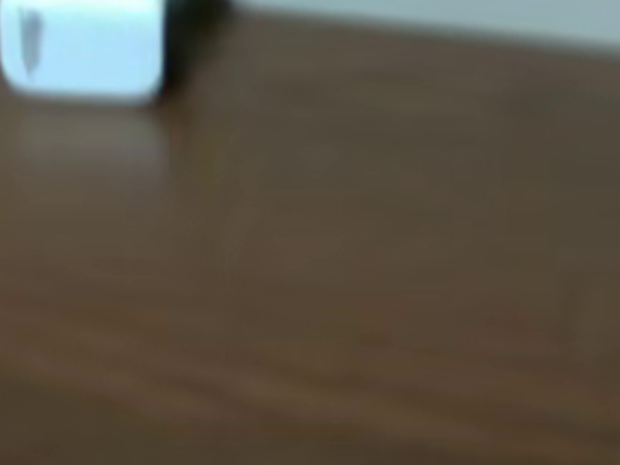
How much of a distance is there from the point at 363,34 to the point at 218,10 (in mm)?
99

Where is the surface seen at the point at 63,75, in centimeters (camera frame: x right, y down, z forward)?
(-12.7, -8.2, 49.6)

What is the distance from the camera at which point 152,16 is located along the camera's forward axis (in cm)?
47.2

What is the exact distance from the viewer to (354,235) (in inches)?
16.83

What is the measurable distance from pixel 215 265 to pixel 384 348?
83mm

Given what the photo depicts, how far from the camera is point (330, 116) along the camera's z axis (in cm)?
51.3

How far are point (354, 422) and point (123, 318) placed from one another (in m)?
0.101

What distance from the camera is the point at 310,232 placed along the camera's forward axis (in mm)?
429

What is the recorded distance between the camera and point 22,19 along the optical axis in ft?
1.579

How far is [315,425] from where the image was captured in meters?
0.341

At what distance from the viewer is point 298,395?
35.2cm

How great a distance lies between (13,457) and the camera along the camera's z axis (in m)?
0.328

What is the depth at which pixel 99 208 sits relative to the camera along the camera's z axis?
0.440 metres

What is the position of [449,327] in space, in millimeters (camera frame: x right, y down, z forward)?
(55, 36, 383)

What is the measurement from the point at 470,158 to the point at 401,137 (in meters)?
0.038

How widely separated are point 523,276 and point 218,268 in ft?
0.420

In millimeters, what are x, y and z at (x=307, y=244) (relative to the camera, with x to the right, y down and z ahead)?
(-1, 4, 423)
